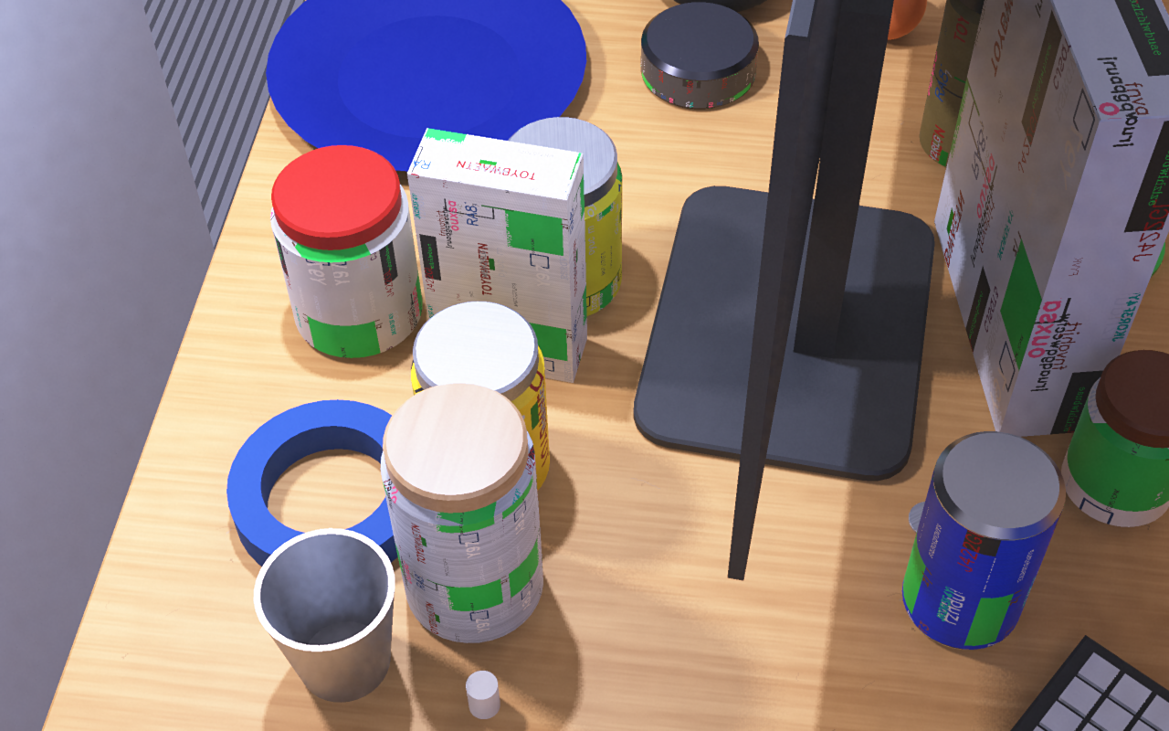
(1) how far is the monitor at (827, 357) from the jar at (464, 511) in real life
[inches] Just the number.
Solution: 12.2
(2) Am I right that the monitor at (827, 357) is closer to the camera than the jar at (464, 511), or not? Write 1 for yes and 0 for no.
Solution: 0
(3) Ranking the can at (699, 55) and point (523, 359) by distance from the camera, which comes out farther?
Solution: can at (699, 55)
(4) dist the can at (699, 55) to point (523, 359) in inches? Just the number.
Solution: 14.5
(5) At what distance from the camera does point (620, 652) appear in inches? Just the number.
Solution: 34.8
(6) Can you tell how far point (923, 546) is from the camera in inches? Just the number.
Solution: 33.1
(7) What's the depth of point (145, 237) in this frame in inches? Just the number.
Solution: 62.8
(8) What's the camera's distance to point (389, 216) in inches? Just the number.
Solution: 37.0
